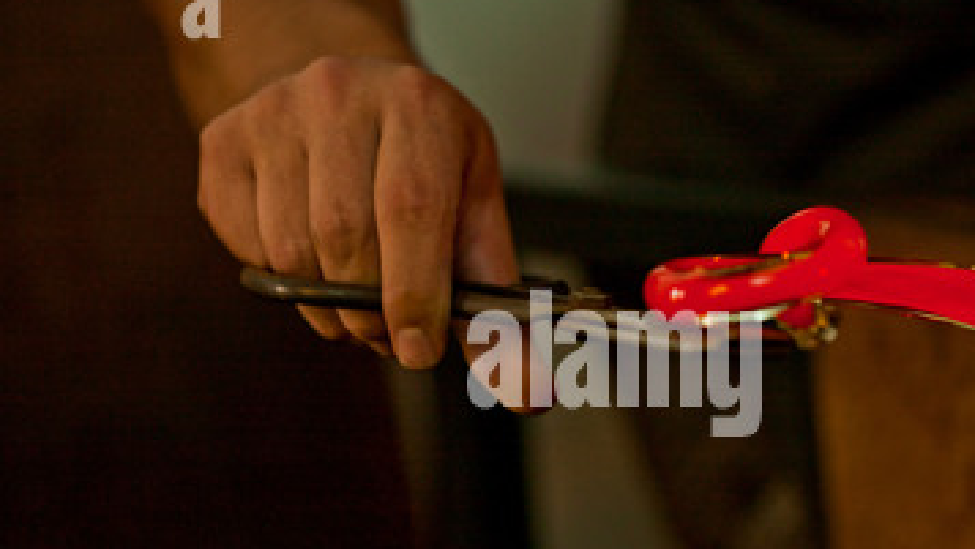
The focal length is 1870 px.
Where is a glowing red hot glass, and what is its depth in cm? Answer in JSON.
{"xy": [897, 285], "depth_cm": 67.1}
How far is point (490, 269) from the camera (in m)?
0.817
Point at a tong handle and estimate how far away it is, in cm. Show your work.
Position in the image: (372, 296)
Edges: (241, 282), (569, 301)
Apparent size = √((569 - 241)² + (301 - 282)²) = 329 px
Physical size ≈ 13.3 cm
Depth = focal length × physical size / apparent size = 1870 × 13.3 / 329 = 75.6 cm
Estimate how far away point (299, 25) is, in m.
0.891
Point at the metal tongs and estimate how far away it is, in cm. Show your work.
Position in the image: (542, 310)
Edges: (241, 282), (793, 342)
Apparent size = √((793 - 241)² + (342 - 282)²) = 555 px
Physical size ≈ 21.5 cm
Depth = focal length × physical size / apparent size = 1870 × 21.5 / 555 = 72.4 cm
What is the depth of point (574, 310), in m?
0.722
